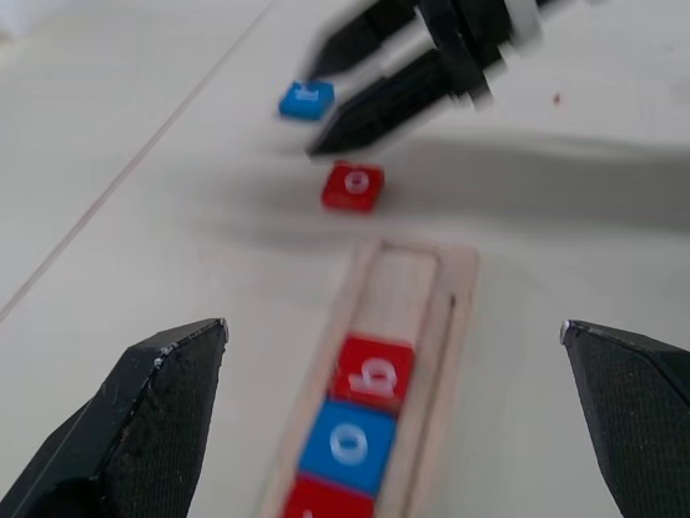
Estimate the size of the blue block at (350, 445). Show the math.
Actual size: about 3.1 cm
Opposite edges: (312, 433), (387, 458)
Size in the image = sqrt((387 - 312)^2 + (458 - 433)^2) = 79 px
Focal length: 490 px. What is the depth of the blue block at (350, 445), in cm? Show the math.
Depth = focal length * actual size / size in the image = 490 * 3.1 / 79 = 19.2 cm
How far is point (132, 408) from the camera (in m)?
0.07
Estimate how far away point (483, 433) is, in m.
0.20
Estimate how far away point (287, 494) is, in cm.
18.0
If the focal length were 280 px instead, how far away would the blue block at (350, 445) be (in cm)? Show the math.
Depth = focal length * actual size / size in the image = 280 * 3.1 / 79 = 11.0 cm
